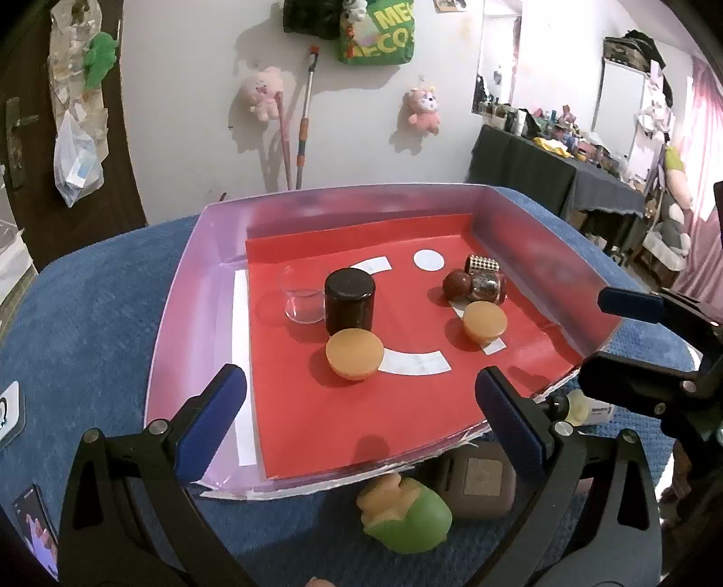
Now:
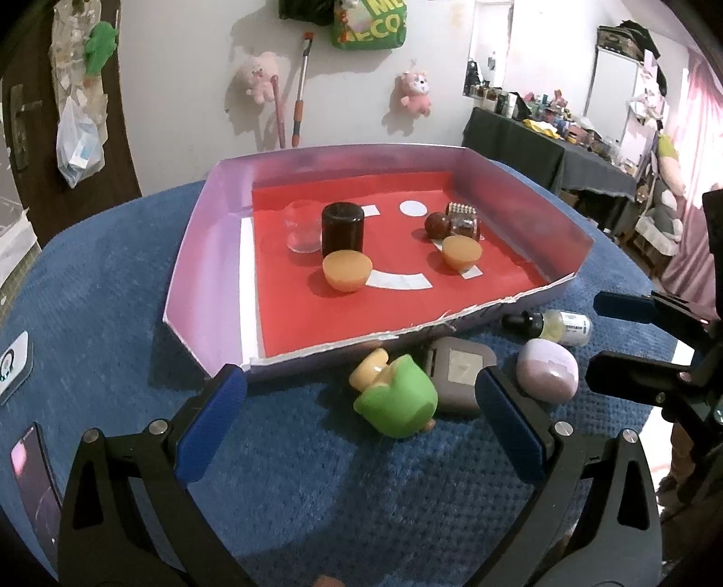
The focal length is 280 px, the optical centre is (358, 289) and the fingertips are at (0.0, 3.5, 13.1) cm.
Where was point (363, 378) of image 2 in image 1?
[373, 507]
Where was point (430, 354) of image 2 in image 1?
[446, 466]
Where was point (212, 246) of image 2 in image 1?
[201, 305]
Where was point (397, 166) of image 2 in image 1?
[410, 208]
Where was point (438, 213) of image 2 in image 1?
[459, 272]
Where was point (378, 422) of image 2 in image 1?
[389, 544]
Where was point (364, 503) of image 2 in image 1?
out of view
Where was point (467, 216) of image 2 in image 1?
[491, 274]
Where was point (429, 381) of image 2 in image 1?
[443, 505]
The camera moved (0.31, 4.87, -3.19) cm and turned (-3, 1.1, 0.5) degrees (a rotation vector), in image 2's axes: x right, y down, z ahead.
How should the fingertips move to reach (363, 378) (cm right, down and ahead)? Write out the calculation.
Same point in image 1: (373, 507)
Lens distortion: too large to triangulate
Depth by eye ≈ 13.5 cm
Right of the camera ≈ 0.2 cm
Down from the camera ≈ 4.5 cm
From the fingertips = (right, down, depth) − fingertips = (0.2, 4.5, 13.5) − (0.0, 3.5, 13.1) = (0.2, 1.0, 0.4) cm
Would closing now pinch that exact spot? maybe
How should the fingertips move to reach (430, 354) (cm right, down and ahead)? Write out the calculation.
Same point in image 1: (446, 466)
Lens distortion: too large to triangulate
Depth by eye ≈ 16.3 cm
Right of the camera ≈ 4.4 cm
Down from the camera ≈ 4.0 cm
From the fingertips = (right, down, depth) − fingertips = (4.4, 4.0, 16.3) − (0.0, 3.5, 13.1) = (4.4, 0.5, 3.2) cm
Would closing now pinch that exact spot? no
